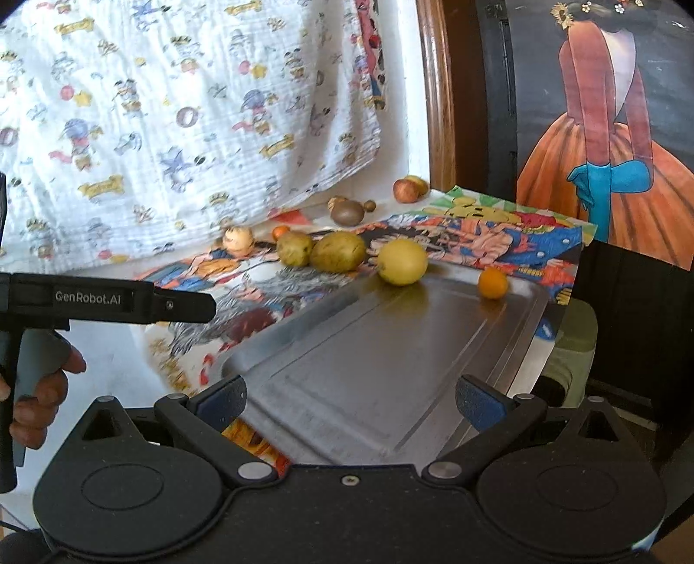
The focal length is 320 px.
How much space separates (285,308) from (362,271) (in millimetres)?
128

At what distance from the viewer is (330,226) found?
0.603m

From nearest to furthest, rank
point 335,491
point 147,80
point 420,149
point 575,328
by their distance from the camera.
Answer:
point 335,491
point 147,80
point 575,328
point 420,149

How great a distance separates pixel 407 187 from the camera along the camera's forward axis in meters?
0.715

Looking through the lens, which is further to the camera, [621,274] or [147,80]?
[621,274]

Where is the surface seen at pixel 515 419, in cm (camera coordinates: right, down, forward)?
(4.3, 3.1, 7.3)

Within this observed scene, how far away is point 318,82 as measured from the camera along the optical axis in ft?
1.785

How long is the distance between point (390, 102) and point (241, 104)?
0.421 meters

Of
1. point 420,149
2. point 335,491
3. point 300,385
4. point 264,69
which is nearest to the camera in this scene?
point 335,491

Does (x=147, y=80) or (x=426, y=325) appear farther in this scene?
(x=147, y=80)

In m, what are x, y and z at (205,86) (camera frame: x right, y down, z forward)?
(-0.224, -0.329, 0.386)

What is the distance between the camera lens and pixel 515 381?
0.211 m

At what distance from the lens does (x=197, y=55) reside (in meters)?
0.359

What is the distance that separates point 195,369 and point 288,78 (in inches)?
19.86

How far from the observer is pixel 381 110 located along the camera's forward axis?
697 millimetres

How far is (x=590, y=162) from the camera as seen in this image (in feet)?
2.073

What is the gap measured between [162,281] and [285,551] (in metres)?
0.472

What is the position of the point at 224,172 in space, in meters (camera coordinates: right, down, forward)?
(-0.204, -0.205, 0.468)

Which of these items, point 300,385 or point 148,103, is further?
point 148,103

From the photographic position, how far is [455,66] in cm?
63.0

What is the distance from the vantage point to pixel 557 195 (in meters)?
0.746

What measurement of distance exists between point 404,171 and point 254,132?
1.508ft

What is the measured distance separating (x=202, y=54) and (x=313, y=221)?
394mm
